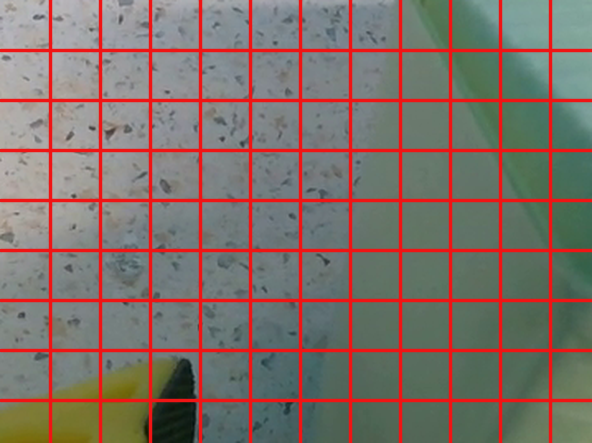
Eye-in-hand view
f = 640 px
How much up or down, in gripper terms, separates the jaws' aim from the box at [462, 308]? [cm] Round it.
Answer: 4 centimeters up
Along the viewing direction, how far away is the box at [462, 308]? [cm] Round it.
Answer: 6 centimeters
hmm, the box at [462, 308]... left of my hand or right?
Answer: right
